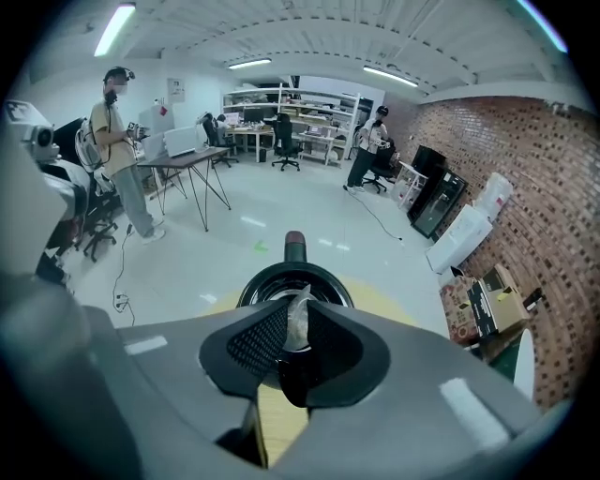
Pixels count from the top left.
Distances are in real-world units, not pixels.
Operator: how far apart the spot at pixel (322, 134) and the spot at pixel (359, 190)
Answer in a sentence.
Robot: The distance is about 1.80 meters.
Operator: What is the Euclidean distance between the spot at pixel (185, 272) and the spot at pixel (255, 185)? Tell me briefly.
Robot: approx 1.73 meters
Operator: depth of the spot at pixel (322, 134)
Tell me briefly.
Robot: Depth: 3.03 meters.
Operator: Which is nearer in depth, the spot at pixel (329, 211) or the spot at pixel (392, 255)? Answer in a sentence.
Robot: The closer one is the spot at pixel (392, 255).
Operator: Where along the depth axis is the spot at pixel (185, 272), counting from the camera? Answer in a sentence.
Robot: Its depth is about 1.02 meters.
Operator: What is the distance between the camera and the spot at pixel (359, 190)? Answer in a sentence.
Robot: The spot at pixel (359, 190) sits about 2.56 meters away.
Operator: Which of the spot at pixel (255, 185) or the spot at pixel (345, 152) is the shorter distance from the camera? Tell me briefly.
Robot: Looks like the spot at pixel (255, 185).
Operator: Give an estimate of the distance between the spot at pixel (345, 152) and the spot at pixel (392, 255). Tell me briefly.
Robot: About 3.19 meters apart.
